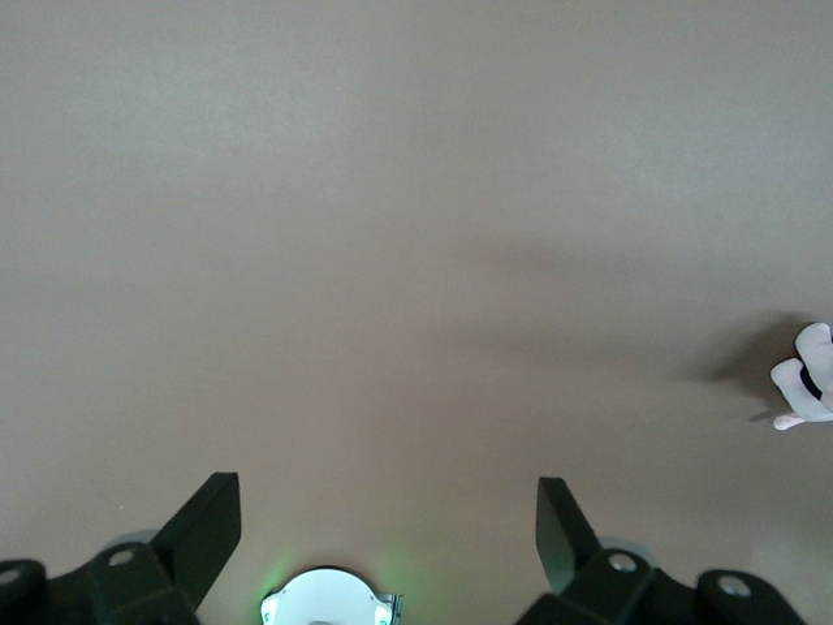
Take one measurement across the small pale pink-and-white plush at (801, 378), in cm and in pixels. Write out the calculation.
Real span ≈ 11.2 cm
Edges: (801, 331), (801, 422)
Span in pixels = 422 − 331 = 91 px
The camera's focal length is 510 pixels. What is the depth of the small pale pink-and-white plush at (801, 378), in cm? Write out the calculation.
Depth = focal length × real span / span in pixels = 510 × 11.2 / 91 = 62.8 cm
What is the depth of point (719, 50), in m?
0.530
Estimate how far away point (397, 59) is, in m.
0.524
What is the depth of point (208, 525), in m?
0.129
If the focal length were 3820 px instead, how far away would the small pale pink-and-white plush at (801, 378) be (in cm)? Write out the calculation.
Depth = focal length × real span / span in pixels = 3820 × 11.2 / 91 = 470.2 cm
